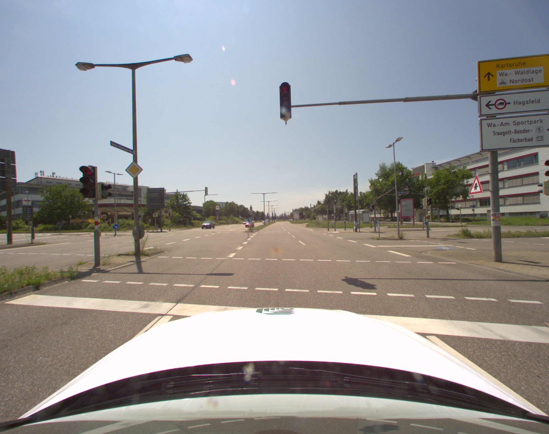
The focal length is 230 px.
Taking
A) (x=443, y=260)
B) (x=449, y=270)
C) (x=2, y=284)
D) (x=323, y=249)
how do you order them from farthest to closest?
(x=323, y=249), (x=443, y=260), (x=449, y=270), (x=2, y=284)

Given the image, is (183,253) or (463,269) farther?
(183,253)

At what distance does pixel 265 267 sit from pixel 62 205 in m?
53.3

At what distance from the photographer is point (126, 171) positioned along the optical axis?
35.2 feet

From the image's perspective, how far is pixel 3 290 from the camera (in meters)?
4.83

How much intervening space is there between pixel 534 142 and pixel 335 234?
1612cm

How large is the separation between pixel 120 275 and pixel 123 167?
6.17 m

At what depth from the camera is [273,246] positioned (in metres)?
13.5

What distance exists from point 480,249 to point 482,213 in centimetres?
4968

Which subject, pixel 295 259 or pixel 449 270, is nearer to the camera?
pixel 449 270

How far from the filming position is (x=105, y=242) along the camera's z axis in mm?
17959

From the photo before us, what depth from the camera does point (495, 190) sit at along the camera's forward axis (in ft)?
148

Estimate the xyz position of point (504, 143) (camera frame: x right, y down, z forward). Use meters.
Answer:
(7.55, -2.38, 7.78)

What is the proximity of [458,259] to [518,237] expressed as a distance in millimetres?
11594

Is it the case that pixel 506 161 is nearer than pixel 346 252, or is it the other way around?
pixel 346 252

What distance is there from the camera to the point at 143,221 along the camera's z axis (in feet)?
168

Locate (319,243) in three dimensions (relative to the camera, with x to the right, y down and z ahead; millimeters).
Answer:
(2880, 1683, 14978)

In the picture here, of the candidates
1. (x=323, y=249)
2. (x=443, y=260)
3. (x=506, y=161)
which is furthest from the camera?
(x=506, y=161)

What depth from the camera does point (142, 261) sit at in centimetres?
904

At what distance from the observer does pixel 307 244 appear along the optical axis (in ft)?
46.3

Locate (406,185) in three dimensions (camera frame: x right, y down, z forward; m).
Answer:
(33.34, -7.84, 59.63)

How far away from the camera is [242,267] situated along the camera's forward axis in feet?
24.7

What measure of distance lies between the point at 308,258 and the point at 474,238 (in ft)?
46.2
